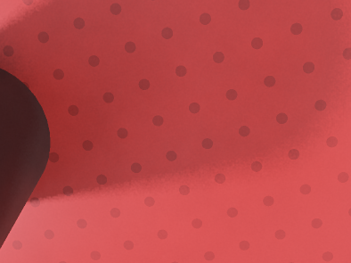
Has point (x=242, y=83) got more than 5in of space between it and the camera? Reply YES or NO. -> YES
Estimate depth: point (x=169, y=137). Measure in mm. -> Estimated at 201mm.
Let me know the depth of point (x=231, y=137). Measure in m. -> I'd estimate 0.20m.
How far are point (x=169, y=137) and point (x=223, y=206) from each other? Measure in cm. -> It's about 4cm.
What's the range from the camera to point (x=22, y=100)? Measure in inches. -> It's 7in away.
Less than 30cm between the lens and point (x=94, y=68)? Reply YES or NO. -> YES
